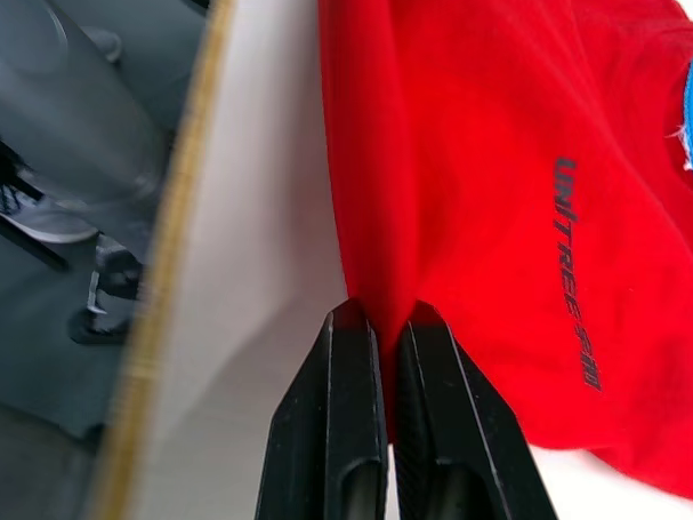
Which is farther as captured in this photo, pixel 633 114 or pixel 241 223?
pixel 633 114

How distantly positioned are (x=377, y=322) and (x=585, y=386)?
90mm

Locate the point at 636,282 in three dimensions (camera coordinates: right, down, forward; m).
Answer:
(0.097, 0.008, 0.146)

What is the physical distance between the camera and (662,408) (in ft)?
0.483

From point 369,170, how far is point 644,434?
5.22 inches

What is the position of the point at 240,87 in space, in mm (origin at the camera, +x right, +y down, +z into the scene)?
(-35, -57, 147)

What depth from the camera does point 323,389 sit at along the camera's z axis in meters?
0.067

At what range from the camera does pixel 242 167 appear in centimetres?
13.7

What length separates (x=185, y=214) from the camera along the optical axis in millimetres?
128

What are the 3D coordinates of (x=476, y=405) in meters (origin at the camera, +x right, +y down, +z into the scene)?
(0.019, 0.021, 0.065)

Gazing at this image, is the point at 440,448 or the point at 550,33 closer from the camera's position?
the point at 440,448

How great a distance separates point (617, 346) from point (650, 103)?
122 millimetres

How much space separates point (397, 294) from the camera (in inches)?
3.17

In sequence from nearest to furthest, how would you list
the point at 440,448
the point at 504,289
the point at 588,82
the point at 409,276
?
the point at 440,448 → the point at 409,276 → the point at 504,289 → the point at 588,82

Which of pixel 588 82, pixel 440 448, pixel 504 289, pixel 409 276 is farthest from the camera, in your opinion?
pixel 588 82

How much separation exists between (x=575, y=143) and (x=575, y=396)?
0.080 metres

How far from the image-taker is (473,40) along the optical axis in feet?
0.435

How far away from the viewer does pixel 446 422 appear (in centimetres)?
6.2

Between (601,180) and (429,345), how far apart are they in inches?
4.31

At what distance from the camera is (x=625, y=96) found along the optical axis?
0.631 ft

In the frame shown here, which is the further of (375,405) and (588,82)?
(588,82)

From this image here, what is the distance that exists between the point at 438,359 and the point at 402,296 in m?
0.014

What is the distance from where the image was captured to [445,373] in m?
0.069
